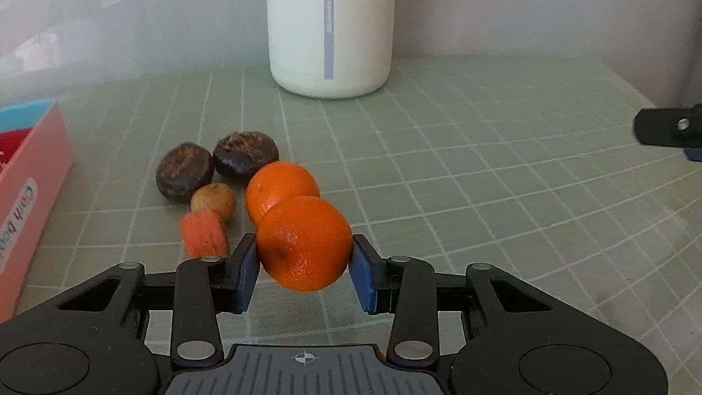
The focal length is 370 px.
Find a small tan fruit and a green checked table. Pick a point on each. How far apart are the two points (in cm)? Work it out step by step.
Small tan fruit: pixel (214, 201), depth ≈ 20.4 cm
Green checked table: pixel (479, 198), depth ≈ 23.3 cm
Offset across the image ≈ 17.0 cm
Depth offset = 23.3 - 20.4 = 2.9 cm
Straight-line distance = √(offset across the image² + depth offset²) = √(17.0² + 2.9²) = 17.2 cm
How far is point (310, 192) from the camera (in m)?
0.195
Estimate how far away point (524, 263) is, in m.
0.182
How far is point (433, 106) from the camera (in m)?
0.345
